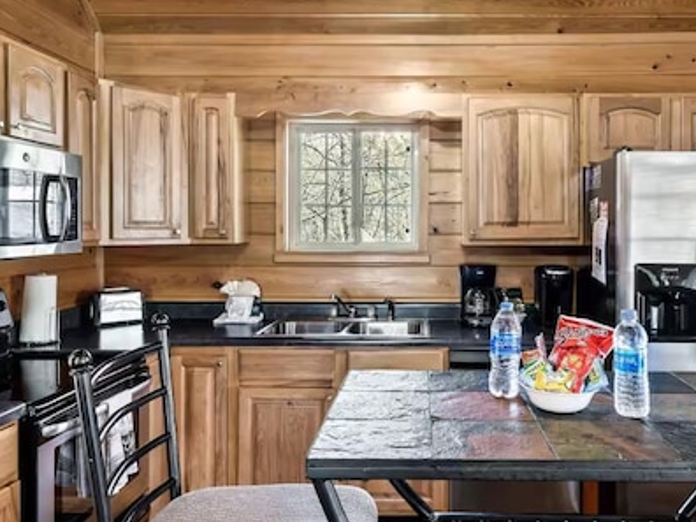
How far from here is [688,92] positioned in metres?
3.14

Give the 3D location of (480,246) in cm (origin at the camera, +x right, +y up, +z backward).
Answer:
(70, 7, -329)

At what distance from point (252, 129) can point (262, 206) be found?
1.38ft

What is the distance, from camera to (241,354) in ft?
9.53

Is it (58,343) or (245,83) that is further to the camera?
(245,83)

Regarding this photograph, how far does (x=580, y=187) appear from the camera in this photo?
296 centimetres

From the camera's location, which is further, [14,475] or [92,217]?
[92,217]

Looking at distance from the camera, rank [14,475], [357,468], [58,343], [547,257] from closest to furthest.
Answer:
1. [357,468]
2. [14,475]
3. [58,343]
4. [547,257]

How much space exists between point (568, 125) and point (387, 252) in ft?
3.80

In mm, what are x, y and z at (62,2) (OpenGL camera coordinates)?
(-1340, 1228, -3188)

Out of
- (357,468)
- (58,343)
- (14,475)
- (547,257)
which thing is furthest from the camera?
(547,257)

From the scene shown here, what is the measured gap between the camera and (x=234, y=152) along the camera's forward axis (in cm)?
325

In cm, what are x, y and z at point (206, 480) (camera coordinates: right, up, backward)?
(-61, -97, -291)

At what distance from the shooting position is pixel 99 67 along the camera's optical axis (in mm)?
3526

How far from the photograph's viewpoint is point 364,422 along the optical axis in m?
1.41

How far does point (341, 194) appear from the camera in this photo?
3561mm

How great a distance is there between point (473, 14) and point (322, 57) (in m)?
0.82

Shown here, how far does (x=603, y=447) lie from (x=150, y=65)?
3.11 metres

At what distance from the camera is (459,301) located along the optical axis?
3400 millimetres

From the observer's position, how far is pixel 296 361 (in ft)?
9.43

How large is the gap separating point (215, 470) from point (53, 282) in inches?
41.7

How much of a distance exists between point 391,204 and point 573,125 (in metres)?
1.07

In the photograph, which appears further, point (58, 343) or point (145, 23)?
point (145, 23)
